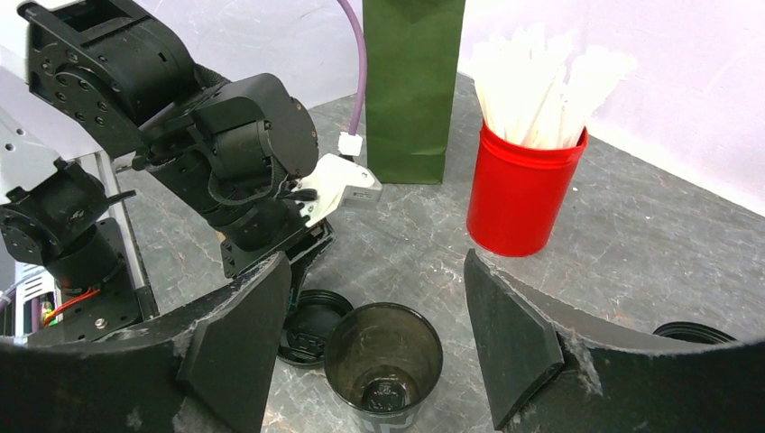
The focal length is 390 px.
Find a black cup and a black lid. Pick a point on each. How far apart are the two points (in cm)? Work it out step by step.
Black cup: pixel (383, 351), depth ≈ 34.1 cm
Black lid: pixel (325, 307), depth ≈ 42.6 cm
Gap in the image plane ≈ 6.6 cm
Depth gap = 42.6 - 34.1 = 8.5 cm
Total distance = sqrt(gap in the image plane^2 + depth gap^2) = sqrt(6.6^2 + 8.5^2) = 10.8 cm
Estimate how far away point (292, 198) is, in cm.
32.7
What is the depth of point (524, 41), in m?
0.39
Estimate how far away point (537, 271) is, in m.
0.46
